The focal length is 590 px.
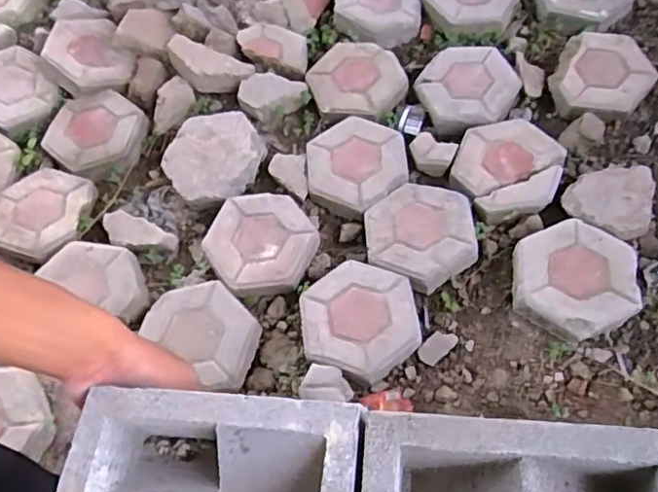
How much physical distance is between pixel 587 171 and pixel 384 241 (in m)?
0.446

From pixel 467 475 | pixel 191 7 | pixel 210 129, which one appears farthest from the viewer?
pixel 191 7

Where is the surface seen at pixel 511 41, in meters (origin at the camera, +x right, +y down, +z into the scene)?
(0.425, -0.477, 1.369)

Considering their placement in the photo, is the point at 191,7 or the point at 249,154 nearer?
the point at 249,154

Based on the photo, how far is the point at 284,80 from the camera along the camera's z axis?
131.8 centimetres

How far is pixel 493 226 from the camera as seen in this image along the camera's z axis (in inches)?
43.97

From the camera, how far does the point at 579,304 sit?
0.983 metres

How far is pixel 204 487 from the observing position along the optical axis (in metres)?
0.415

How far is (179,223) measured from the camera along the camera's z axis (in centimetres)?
122.4

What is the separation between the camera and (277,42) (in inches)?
53.93

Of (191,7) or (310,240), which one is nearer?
(310,240)

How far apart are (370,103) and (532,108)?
34.8cm

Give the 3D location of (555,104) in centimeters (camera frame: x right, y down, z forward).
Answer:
(48.2, -30.2, 124.9)

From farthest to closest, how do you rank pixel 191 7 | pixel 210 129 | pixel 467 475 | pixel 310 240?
pixel 191 7 → pixel 210 129 → pixel 310 240 → pixel 467 475

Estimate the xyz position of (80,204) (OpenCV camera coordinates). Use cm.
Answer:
(-50.5, -8.4, 121.2)

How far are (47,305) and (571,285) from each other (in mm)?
854

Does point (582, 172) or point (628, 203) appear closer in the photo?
point (628, 203)

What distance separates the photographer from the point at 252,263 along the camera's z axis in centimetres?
110.6

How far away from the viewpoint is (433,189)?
1.151m

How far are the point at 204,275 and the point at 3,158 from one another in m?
0.528

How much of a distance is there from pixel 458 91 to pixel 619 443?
1030mm

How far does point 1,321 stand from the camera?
0.385 m

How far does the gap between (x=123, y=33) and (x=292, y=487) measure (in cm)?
124.4
